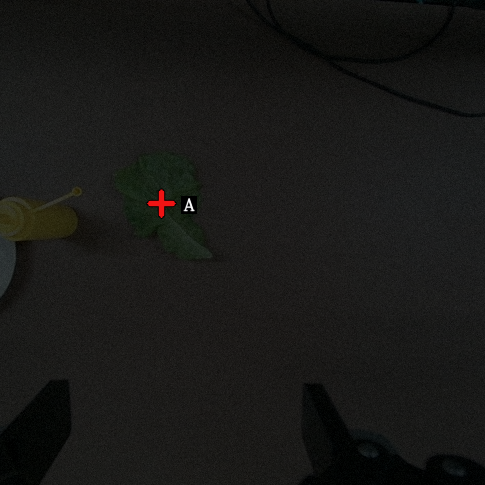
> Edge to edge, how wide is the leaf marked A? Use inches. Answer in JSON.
{"estimate_in": 4.2}
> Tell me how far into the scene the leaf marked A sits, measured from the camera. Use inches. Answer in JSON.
{"estimate_in": 21.3}
